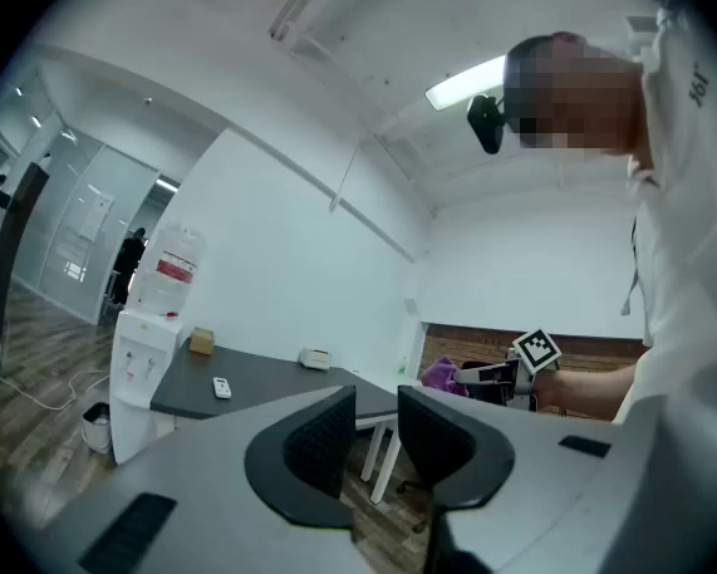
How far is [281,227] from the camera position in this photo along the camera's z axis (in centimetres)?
131.0

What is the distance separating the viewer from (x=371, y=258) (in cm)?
186.4

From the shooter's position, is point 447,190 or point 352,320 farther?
point 447,190

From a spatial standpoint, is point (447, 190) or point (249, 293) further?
point (447, 190)

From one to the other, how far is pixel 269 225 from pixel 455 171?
2230 millimetres

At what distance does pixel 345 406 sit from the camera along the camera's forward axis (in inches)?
3.66

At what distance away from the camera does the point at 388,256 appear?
2031 millimetres

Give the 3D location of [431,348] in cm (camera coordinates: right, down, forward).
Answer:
(84.5, 71.9, 204.2)

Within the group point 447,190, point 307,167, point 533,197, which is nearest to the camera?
point 307,167

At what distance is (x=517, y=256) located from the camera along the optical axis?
1.61 metres

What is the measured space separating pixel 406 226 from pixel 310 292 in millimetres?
1434

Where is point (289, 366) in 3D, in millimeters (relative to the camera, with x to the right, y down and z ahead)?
(-465, 521, 1170)

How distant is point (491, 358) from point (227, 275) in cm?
231.6

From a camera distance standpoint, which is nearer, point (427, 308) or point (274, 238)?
point (274, 238)

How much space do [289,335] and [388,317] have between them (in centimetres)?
107.5

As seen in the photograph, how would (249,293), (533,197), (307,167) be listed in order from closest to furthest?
(249,293)
(307,167)
(533,197)

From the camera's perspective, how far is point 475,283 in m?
1.86

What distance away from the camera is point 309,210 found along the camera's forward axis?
4.746 feet

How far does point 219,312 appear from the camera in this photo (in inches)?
40.81

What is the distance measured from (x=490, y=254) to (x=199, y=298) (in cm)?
262.4

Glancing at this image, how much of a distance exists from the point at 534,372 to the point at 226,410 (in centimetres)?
74.1

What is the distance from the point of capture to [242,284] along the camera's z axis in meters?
1.14

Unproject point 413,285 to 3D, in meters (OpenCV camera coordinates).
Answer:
(0.680, -0.019, 2.269)
